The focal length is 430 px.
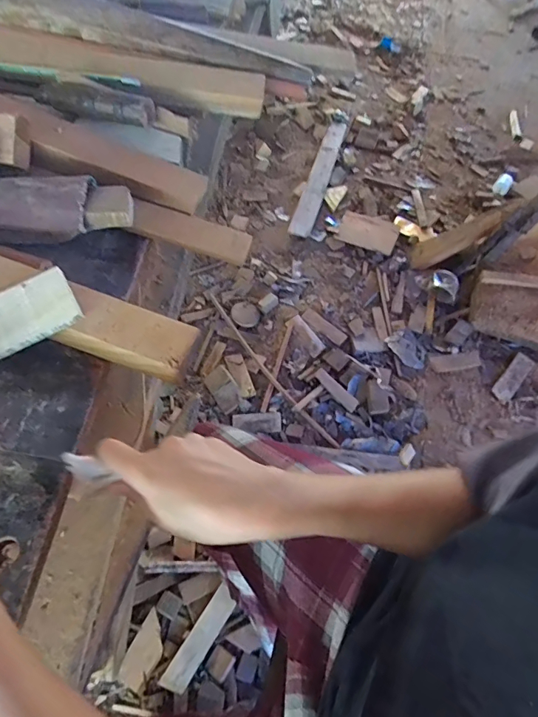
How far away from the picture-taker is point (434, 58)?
222.6 centimetres

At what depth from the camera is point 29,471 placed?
340 millimetres

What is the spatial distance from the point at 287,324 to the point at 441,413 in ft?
1.591

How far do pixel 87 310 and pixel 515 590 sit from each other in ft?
1.174

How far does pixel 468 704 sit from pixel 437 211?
156.8cm

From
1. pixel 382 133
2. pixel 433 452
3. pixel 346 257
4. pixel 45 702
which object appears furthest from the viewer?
pixel 382 133

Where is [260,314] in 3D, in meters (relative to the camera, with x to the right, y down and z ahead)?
(-0.025, -0.131, 1.289)

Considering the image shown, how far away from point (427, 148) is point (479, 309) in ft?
2.920

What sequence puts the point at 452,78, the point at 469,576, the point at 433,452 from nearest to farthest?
the point at 469,576 → the point at 433,452 → the point at 452,78

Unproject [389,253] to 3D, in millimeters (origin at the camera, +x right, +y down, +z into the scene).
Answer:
(390, -338, 1402)

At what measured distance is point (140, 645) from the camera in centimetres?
86.7

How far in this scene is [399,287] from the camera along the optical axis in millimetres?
1342

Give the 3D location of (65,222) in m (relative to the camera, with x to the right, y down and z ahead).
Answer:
(-0.192, -0.128, 0.410)

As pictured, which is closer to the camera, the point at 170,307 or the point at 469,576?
the point at 469,576

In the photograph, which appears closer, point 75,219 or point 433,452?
point 75,219

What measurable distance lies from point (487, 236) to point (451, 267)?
165 mm

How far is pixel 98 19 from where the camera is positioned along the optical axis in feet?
1.762

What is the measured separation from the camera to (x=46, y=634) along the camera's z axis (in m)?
0.373

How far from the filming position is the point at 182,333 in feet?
1.227

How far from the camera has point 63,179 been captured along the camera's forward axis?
41.1 cm

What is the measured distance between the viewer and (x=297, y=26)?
7.587 ft

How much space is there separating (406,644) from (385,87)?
2.275 meters

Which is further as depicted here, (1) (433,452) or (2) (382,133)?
(2) (382,133)
